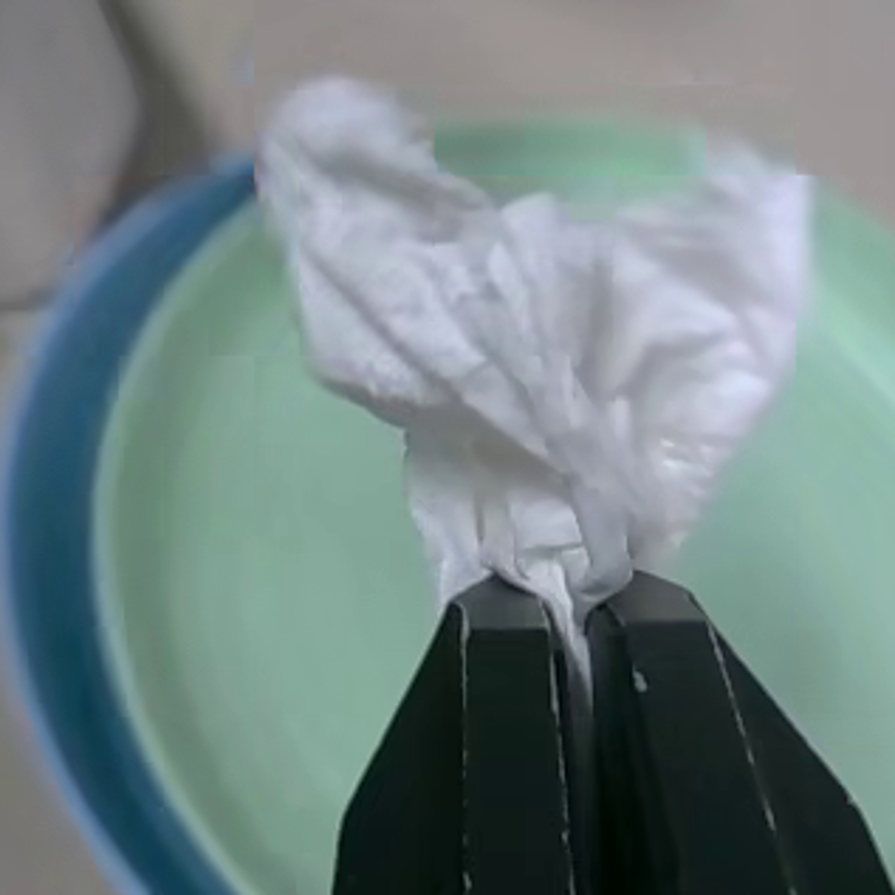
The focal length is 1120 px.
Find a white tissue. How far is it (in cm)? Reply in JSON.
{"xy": [568, 362], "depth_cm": 9.6}
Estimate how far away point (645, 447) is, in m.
0.103
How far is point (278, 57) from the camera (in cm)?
26.9
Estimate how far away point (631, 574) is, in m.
0.089
